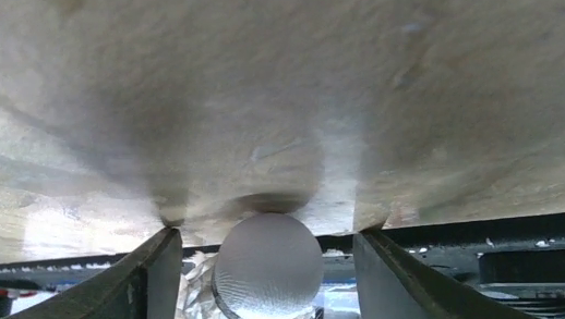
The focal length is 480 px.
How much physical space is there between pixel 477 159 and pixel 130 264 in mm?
75

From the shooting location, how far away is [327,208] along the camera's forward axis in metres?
0.111

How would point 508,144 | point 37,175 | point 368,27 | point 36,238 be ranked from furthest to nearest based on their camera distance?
point 36,238 → point 37,175 → point 508,144 → point 368,27

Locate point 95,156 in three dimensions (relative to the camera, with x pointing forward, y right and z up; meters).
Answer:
(0.082, -0.033, 0.001)

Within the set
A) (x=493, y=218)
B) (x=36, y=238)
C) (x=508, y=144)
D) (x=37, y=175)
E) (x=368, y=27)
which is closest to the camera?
(x=368, y=27)

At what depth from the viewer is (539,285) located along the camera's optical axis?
138 millimetres

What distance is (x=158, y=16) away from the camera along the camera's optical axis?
0.044m

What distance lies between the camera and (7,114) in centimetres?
6.5

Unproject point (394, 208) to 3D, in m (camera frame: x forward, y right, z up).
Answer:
(0.110, 0.026, -0.011)

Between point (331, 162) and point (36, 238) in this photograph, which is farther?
point (36, 238)

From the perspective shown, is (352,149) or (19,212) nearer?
(352,149)

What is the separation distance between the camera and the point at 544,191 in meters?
0.091

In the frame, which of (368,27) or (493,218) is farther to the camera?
(493,218)

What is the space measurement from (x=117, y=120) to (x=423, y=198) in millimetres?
65

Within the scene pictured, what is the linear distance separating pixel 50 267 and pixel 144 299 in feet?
0.729

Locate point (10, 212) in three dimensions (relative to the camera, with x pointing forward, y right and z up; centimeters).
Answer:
(13.4, -7.9, -1.5)

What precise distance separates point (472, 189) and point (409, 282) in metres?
0.022

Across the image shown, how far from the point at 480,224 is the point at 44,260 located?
0.270 m

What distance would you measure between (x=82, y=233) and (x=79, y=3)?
0.140m

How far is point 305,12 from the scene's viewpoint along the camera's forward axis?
0.043 m

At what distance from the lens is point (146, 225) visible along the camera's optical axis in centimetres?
14.7

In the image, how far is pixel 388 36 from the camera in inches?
1.79

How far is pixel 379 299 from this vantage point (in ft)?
0.366
